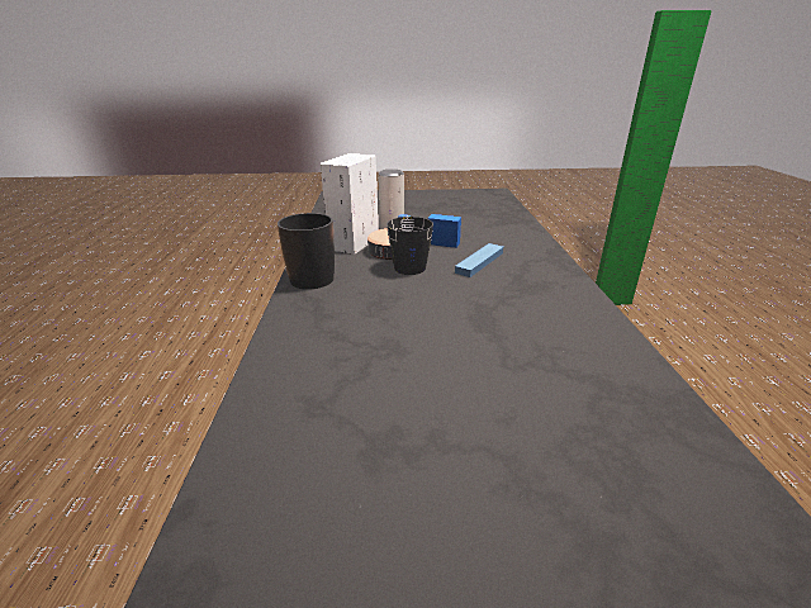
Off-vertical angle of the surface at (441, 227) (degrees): 0 degrees
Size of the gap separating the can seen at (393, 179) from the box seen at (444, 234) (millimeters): 68 mm
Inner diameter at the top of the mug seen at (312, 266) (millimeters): 83 mm
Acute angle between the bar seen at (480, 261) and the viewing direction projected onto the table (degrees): 36 degrees
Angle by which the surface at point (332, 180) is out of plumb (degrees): 0 degrees
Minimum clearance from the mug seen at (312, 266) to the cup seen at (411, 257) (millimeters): 92 mm
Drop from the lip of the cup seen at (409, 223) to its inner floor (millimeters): 79 mm
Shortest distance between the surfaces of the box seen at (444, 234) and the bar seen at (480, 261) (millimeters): 57 mm
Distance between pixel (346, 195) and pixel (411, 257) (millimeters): 177 mm
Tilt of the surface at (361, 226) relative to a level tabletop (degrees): 90 degrees
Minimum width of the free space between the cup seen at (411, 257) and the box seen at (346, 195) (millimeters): 86 mm
